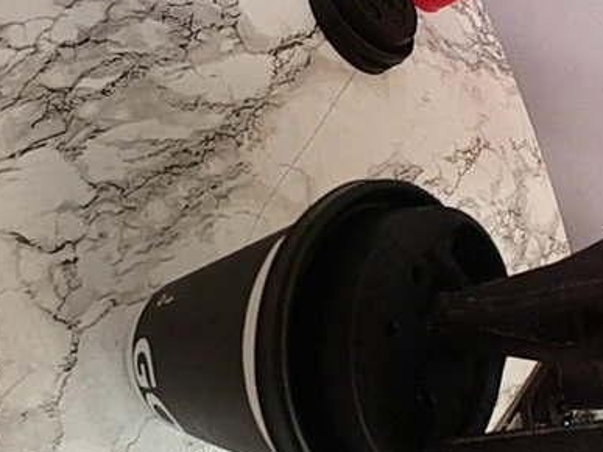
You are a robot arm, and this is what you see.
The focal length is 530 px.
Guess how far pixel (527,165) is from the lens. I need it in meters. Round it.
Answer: 0.55
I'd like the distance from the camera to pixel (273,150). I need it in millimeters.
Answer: 276
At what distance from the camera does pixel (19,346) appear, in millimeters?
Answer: 166
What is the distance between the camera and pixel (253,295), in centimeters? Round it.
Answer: 12
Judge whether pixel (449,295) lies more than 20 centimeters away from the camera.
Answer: no
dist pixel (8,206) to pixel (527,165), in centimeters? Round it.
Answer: 52
